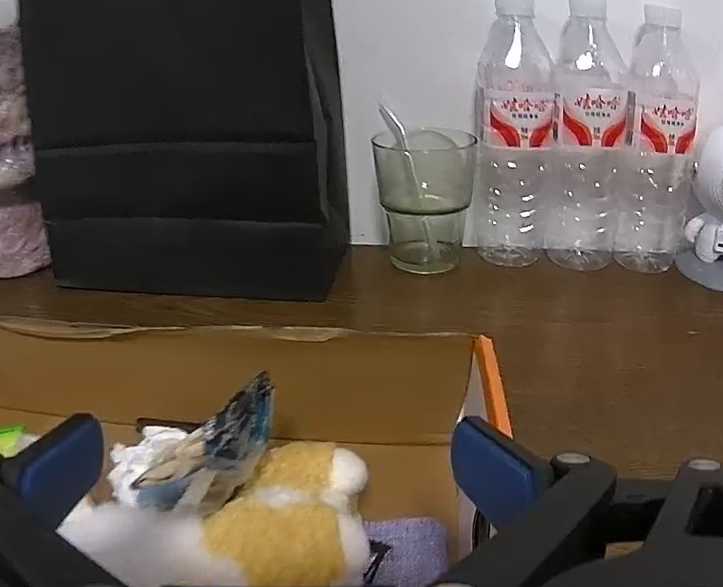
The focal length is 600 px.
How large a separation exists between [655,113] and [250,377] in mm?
375

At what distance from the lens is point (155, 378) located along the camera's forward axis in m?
0.32

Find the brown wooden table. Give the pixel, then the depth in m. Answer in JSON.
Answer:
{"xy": [684, 386], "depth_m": 0.362}

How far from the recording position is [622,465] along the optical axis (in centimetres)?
30.6

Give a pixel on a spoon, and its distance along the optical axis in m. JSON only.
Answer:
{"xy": [397, 129], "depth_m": 0.526}

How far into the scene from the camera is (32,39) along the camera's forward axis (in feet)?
1.37

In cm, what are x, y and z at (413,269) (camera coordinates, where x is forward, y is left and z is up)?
(52.0, -4.5, 2.0)

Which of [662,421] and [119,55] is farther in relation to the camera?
[119,55]

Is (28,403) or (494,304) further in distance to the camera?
(494,304)

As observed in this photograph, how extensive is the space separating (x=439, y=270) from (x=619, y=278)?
16.1 cm

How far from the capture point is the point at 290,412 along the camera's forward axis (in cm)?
32.3

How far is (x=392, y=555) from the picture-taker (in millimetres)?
249

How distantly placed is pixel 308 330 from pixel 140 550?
0.481ft

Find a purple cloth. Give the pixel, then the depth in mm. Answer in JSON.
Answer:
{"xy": [407, 546], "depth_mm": 254}

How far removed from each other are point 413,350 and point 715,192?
0.34 meters

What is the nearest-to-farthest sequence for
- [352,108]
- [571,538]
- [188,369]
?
[571,538] → [188,369] → [352,108]

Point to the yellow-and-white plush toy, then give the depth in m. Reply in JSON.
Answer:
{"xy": [269, 531], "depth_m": 0.187}

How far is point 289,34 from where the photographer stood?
15.08 inches

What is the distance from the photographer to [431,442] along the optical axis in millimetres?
324

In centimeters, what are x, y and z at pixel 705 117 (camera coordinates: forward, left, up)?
(47.5, -32.1, 15.6)

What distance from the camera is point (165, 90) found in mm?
423
